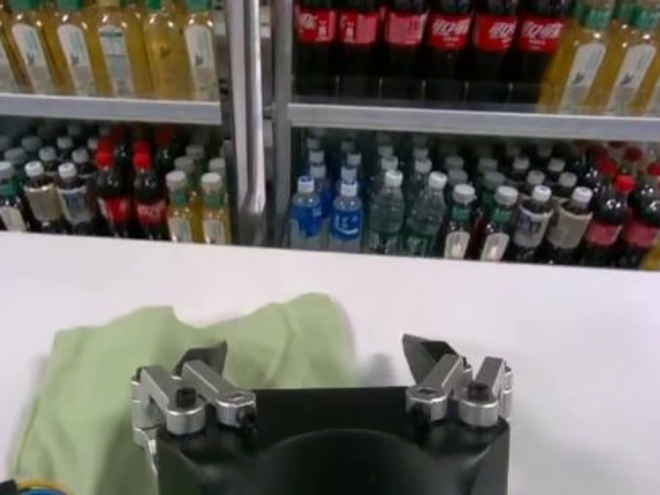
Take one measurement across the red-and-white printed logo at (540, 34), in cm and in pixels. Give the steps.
Physical size ~ 6.5 cm
Opposite edges: (520, 32), (561, 36)
Apparent size = sqrt((561 - 520)**2 + (36 - 32)**2) = 41 px
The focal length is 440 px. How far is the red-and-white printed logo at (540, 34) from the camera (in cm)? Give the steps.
Distance = focal length * physical size / apparent size = 440 * 6.5 / 41 = 69.8 cm
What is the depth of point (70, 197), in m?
0.87
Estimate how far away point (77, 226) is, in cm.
90.4
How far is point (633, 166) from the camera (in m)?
0.85
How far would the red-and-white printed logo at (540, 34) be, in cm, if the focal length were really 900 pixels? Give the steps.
Distance = focal length * physical size / apparent size = 900 * 6.5 / 41 = 142.7 cm
